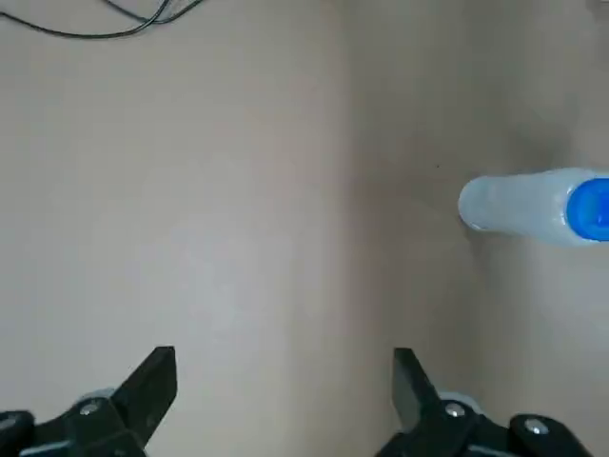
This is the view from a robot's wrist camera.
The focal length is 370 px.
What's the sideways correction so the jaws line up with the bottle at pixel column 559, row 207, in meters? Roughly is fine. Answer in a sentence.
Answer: The lateral move that lines the hand up with the bottle at pixel column 559, row 207 is 0.26 meters to the right.
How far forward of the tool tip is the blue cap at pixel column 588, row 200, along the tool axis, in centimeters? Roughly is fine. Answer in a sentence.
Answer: Depth-wise, along the approach, the blue cap at pixel column 588, row 200 lies in front of the fingers by 21 centimeters.
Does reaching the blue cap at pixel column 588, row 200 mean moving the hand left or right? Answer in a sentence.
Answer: Horizontally, the blue cap at pixel column 588, row 200 is offset from the gripper to the right.
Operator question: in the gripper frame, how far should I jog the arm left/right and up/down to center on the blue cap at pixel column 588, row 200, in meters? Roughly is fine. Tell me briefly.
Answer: It's 0.27 meters to the right and 0.06 meters up.
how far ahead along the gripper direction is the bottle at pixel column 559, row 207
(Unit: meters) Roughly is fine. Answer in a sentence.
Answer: Measured along the approach axis, the fingertips are short of the bottle at pixel column 559, row 207 by 0.23 meters.
